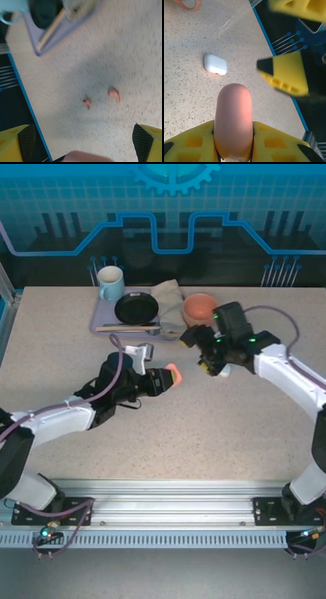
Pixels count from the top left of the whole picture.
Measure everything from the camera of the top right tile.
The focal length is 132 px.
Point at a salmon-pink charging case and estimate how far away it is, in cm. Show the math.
Position in the image: (233, 114)
Endpoints: (214, 122), (252, 122)
Size in the image = 252 - 214 = 38 px
Actual size ≈ 2.0 cm
Distance from the camera = focal length · actual size / size in the image = 132 · 2.0 / 38 = 6.9 cm
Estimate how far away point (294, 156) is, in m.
0.053
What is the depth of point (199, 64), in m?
0.284
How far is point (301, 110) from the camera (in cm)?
64.5
